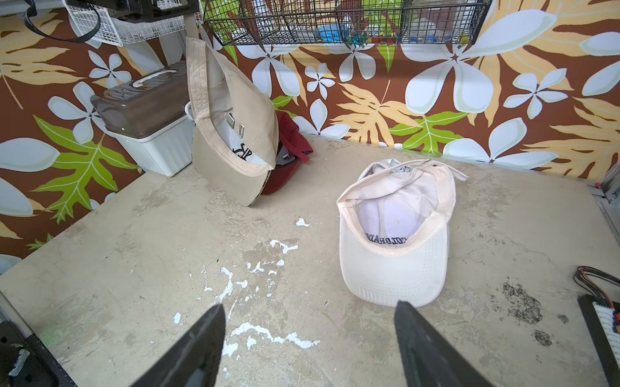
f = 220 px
### Moving left or right — which one takes the gripper toward the white cap near <397, 206>?
Right.

### For the tan cap near <227, 98> to end up at the white cap near <397, 206>, does it shift right or left?
Right.

### The white cap near <397, 206> remains still. In the picture, must the tan cap near <227, 98> travel down or up to get to it?
Down.

